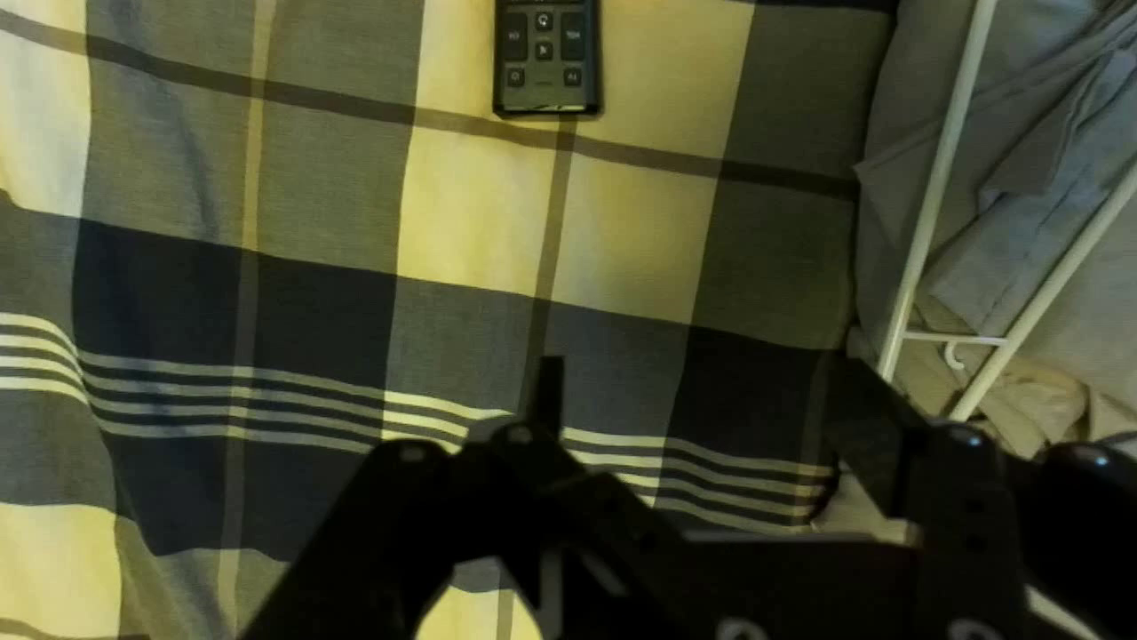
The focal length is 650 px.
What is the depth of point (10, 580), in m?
0.374
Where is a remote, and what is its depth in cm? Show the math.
Position in the image: (547, 61)
Edges: (494, 59), (600, 59)
Apparent span = 600 − 494 = 106 px
Actual span ≈ 5.0 cm
Distance = focal length × actual span ÷ apparent span = 650 × 5.0 ÷ 106 = 30.7 cm
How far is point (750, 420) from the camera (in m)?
0.336
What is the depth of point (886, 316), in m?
0.281
